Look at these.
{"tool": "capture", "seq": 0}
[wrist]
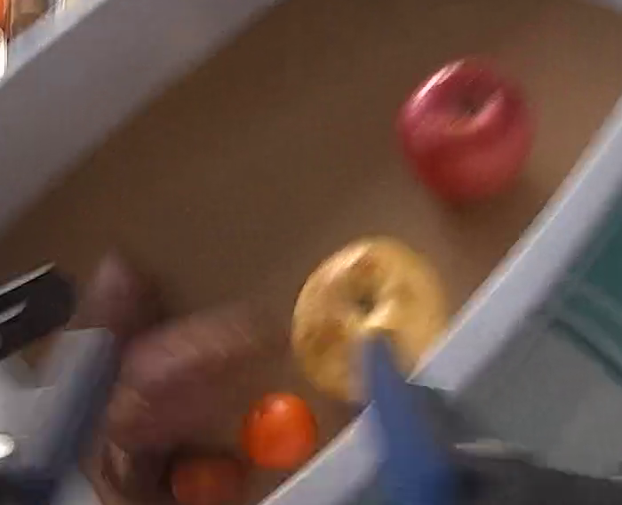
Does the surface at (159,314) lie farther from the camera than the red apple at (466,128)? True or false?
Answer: True.
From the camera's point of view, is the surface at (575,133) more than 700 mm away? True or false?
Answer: False.
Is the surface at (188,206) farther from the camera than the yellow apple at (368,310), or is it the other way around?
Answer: The surface at (188,206).
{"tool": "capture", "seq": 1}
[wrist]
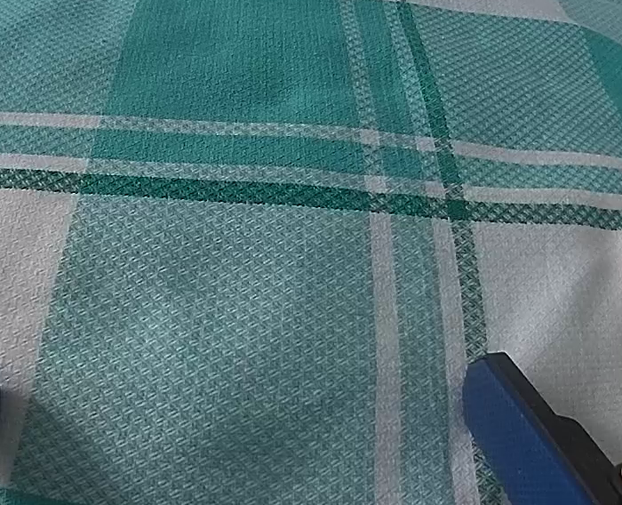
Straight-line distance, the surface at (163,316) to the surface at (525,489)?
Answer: 83 mm.
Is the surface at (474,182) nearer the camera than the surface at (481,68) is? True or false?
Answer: True.
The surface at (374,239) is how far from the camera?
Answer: 136 mm.
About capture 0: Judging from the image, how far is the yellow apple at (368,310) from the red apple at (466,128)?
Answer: 93 mm.
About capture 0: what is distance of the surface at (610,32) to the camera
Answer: 307 mm.
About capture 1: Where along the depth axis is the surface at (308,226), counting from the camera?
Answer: 136 mm.
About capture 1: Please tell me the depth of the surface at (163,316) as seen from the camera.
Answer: 118 mm.
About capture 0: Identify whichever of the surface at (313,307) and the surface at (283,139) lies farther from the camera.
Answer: The surface at (283,139).
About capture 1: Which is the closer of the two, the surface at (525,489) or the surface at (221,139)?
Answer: The surface at (525,489).
